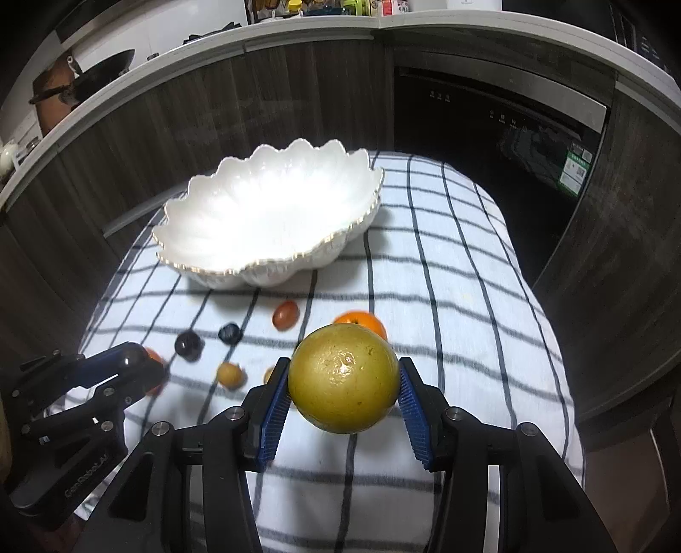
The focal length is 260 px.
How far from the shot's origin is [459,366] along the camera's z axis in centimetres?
19.0

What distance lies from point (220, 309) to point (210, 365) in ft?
0.208

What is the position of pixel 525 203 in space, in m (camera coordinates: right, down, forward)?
(0.356, -0.177, 0.401)

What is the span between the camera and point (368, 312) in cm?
23.7

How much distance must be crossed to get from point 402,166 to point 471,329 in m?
0.319

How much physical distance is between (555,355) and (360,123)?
2.550 feet

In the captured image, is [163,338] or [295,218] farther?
[295,218]

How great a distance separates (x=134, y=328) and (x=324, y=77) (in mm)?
720

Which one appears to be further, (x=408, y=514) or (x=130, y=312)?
(x=130, y=312)

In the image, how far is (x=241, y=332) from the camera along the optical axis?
0.232m

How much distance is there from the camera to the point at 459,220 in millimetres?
304

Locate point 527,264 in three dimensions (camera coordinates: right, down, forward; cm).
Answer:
(38.9, -6.2, 45.7)

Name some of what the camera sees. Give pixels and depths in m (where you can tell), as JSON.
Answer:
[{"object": "large yellow-green round fruit", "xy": [344, 379], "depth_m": 0.086}, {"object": "green label", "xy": [575, 168]}]

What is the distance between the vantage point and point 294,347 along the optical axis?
219mm

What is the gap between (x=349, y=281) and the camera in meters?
0.262

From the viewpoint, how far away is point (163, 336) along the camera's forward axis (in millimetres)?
233

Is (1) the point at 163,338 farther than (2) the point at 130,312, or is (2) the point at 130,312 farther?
(2) the point at 130,312

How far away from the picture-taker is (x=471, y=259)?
26.1 centimetres
